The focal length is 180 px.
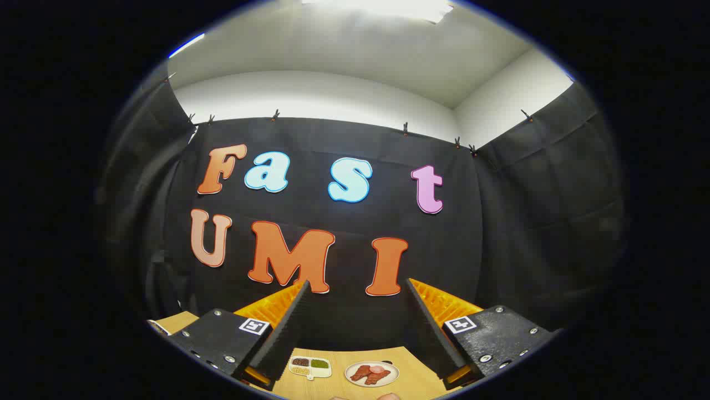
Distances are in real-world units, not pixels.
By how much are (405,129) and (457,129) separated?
1.630 m

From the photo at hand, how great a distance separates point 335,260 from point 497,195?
2.997ft

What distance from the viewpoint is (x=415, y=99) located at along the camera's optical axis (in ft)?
6.967

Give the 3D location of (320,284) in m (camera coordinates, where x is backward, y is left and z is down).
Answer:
(-0.646, 0.156, 0.350)

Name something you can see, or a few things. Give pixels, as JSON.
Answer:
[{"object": "light wooden table", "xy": [407, 358]}, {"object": "divided tray", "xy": [309, 366]}, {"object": "plate", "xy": [371, 373]}]

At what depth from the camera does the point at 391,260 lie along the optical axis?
28.17 inches

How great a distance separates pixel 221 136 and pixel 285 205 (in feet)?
2.724

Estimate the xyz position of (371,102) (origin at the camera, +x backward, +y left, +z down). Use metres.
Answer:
(-1.910, -0.148, -1.491)

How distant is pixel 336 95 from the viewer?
5.898 ft

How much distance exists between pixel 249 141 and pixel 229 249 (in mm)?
723

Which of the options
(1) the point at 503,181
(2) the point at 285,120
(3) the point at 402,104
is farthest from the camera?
(3) the point at 402,104

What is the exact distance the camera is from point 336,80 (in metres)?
1.889

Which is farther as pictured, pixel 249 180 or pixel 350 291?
pixel 249 180

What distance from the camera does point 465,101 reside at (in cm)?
181.6

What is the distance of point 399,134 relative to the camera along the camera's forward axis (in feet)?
3.388

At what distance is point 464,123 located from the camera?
6.282 feet

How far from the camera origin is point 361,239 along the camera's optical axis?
736mm

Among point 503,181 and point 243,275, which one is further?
point 503,181
